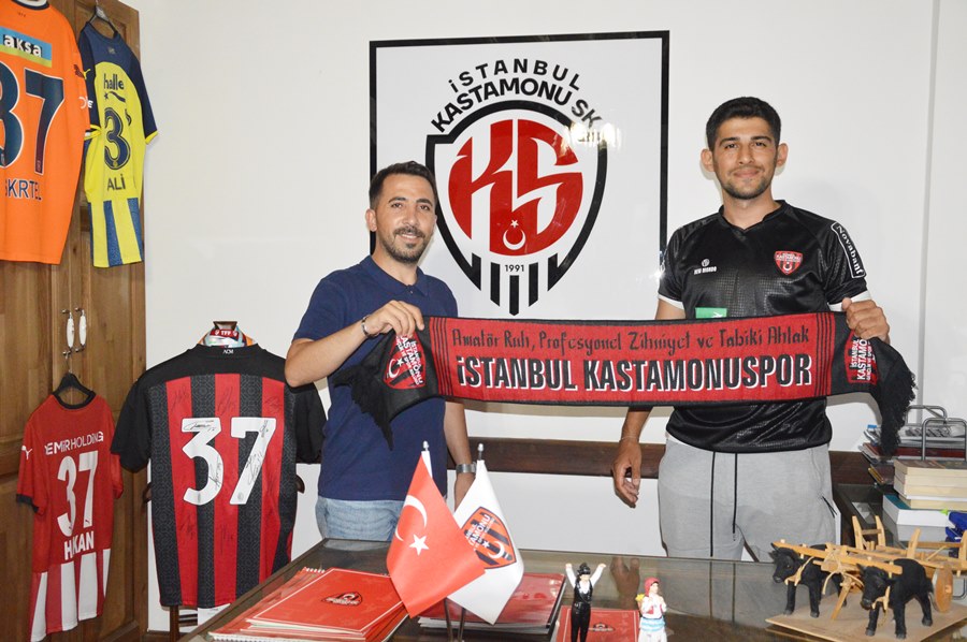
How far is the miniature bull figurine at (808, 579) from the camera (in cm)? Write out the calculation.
Edge pixels: (772, 578), (841, 578)
Physical span ≈ 12.2 cm
Span in the image = 841 − 772 = 69 px
Focal length ≈ 1050 px
Distance from the camera = focal length × physical span ÷ span in the image = 1050 × 12.2 ÷ 69 = 185.7 cm
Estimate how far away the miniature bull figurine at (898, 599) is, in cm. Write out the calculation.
Edge pixels: (900, 558), (900, 639)
Physical span ≈ 13.6 cm
Span in the image = 639 − 558 = 81 px
Distance from the camera = focal length × physical span ÷ span in the image = 1050 × 13.6 ÷ 81 = 176.3 cm
